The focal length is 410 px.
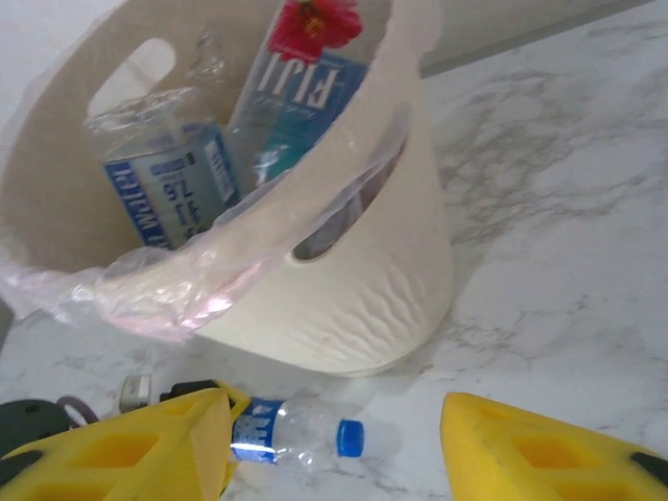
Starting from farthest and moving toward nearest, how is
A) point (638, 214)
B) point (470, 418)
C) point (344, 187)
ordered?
point (638, 214) > point (344, 187) > point (470, 418)

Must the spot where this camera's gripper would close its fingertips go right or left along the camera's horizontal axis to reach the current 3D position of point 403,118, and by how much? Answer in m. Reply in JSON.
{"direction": "right", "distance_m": 0.030}

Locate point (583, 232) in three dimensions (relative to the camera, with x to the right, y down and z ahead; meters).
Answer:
(0.240, -0.021, 0.392)

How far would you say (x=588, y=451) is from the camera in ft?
0.213

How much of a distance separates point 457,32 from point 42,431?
612 millimetres

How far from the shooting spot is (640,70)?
443 mm

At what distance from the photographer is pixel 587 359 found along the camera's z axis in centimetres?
34.5

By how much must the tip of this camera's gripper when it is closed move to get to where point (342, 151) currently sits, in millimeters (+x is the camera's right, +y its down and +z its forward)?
(3, -75, 62)

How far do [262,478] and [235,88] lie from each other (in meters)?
0.375

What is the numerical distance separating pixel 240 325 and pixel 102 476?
0.165 m

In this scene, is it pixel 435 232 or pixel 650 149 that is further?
pixel 650 149

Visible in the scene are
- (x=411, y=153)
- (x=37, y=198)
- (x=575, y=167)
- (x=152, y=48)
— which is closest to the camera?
(x=411, y=153)

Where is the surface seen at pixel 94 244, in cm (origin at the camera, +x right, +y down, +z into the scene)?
(-16.7, -0.6, 28.4)

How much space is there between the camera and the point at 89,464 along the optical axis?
0.063 metres

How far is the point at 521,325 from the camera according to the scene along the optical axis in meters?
0.377

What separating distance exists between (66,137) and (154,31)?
106mm

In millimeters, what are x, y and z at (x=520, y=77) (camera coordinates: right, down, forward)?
(229, -217, 501)

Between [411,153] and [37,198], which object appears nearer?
[411,153]

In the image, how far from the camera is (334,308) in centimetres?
24.3

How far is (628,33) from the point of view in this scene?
469 millimetres

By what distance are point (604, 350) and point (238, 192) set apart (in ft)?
1.066

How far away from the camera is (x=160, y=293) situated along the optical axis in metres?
0.157

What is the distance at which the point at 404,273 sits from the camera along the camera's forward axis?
27.0 centimetres

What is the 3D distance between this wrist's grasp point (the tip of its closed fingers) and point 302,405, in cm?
35.5

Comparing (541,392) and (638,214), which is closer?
(541,392)

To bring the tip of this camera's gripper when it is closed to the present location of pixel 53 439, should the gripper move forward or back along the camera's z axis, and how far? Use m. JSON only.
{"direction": "back", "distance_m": 0.026}

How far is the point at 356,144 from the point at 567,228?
32.7 centimetres
